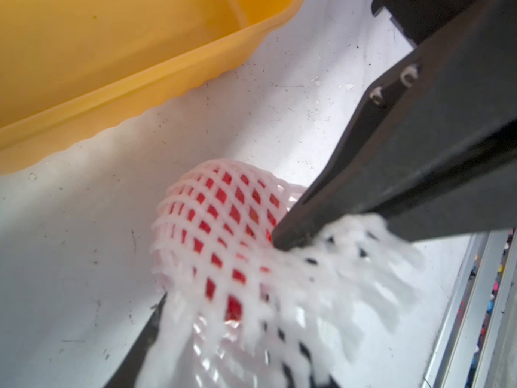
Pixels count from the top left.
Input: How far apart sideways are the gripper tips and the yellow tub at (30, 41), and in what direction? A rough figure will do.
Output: Probably 12 cm to the left.
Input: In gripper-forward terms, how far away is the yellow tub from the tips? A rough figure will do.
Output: Roughly 11 cm.
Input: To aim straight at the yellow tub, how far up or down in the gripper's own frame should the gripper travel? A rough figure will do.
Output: Target offset 8 cm up.
